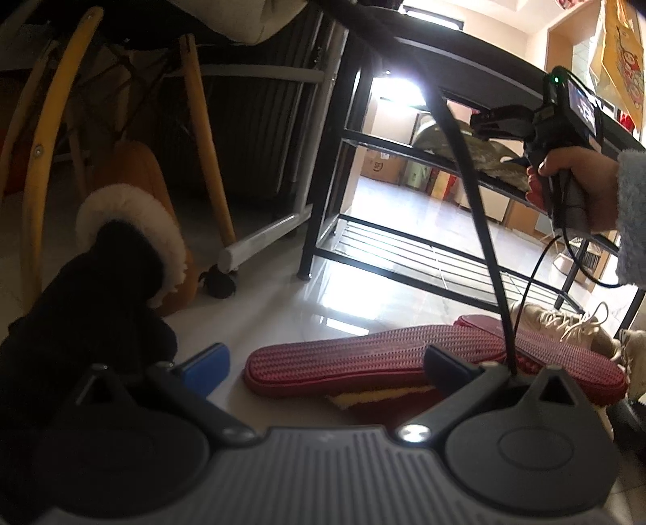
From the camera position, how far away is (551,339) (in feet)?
1.00

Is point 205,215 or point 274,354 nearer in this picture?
point 274,354

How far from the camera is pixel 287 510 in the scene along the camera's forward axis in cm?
3.7

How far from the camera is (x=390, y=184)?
281.8cm

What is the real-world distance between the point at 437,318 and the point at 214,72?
701mm

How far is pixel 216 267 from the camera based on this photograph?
39.2 cm

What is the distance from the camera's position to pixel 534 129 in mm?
248

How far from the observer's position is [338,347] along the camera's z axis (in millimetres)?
307

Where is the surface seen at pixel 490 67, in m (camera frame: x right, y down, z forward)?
(0.256, -0.319, 0.323)

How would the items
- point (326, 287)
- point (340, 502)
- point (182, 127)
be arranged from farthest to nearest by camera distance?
1. point (182, 127)
2. point (326, 287)
3. point (340, 502)

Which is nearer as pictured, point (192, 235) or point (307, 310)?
point (307, 310)

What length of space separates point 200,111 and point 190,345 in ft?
1.09

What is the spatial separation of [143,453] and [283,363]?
0.24m

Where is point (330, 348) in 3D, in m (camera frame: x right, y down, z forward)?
(0.007, 0.077, 0.308)

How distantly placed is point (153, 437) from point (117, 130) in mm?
638

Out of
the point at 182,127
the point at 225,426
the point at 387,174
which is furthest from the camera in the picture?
the point at 387,174

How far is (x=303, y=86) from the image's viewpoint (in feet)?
1.73

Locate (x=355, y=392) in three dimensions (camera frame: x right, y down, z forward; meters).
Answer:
(0.029, 0.106, 0.253)

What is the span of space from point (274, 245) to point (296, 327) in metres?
0.27

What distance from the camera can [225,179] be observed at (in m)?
0.66

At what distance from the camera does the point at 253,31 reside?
1.093 ft

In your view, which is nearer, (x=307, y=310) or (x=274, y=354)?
(x=274, y=354)

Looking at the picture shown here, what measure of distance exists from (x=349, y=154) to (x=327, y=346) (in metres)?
0.55
